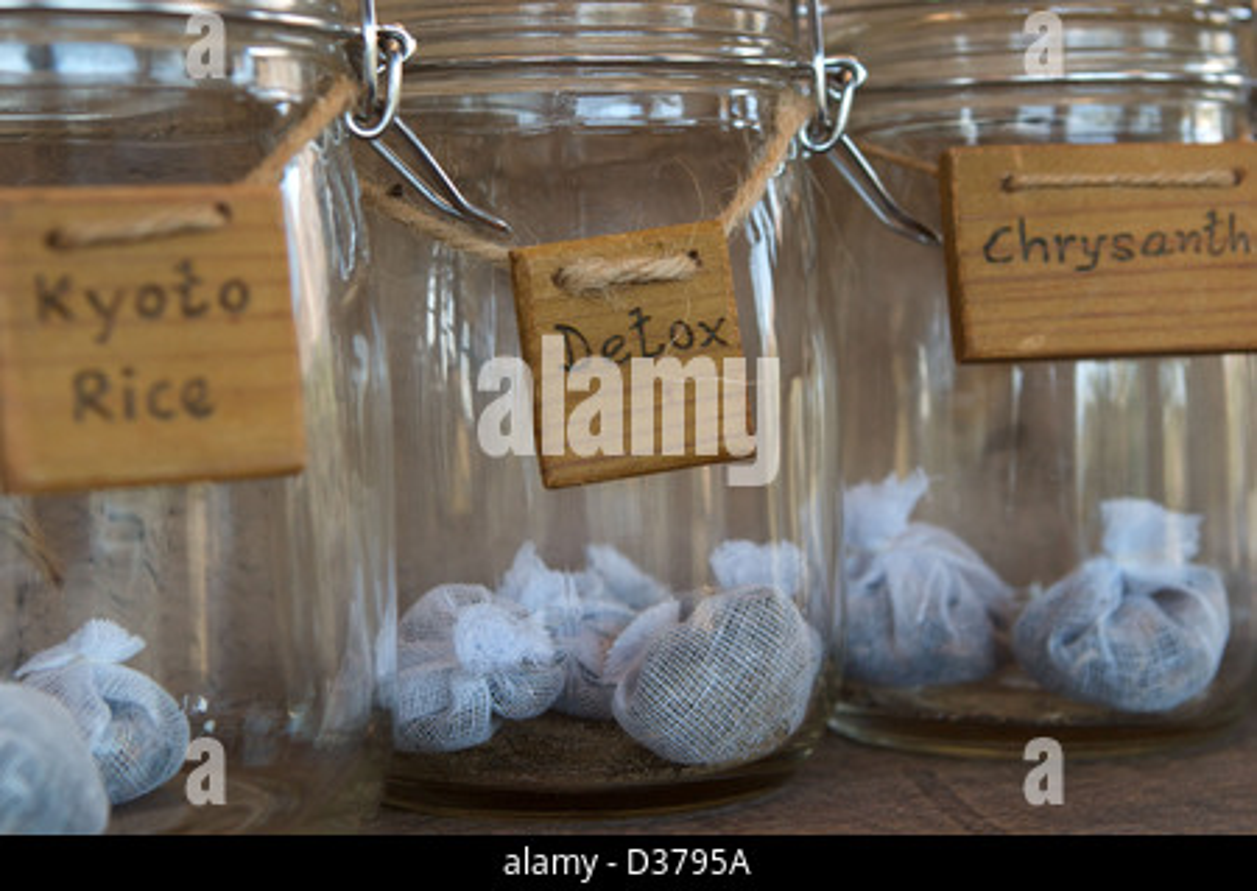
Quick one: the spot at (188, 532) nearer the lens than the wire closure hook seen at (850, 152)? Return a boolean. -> True
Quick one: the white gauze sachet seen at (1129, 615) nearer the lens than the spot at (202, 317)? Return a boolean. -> False
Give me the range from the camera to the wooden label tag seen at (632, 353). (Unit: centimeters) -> 63.1 cm, roughly.
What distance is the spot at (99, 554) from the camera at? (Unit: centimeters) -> I'd estimate 62.4 cm.
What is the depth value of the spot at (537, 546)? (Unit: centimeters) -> I'd estimate 65.9 cm.
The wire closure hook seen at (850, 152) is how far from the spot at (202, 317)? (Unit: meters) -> The distance is about 0.210 m.
